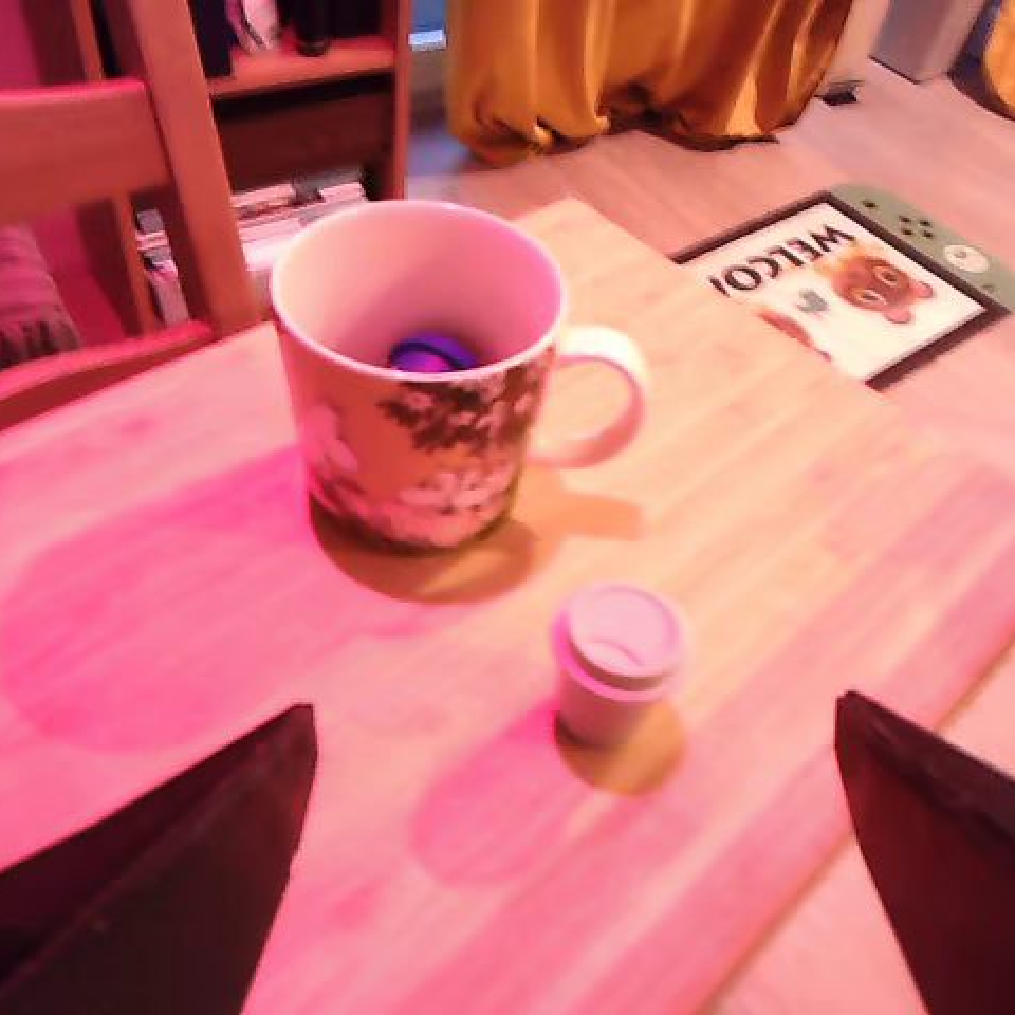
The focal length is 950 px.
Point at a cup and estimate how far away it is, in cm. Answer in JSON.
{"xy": [417, 379], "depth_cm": 23.7}
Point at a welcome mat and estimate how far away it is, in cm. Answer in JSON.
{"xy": [842, 265], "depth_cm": 174.9}
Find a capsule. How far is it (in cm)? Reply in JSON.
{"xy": [616, 662], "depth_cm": 23.4}
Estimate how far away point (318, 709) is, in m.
0.262
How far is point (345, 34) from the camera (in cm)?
120.7
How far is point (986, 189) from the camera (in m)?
2.021
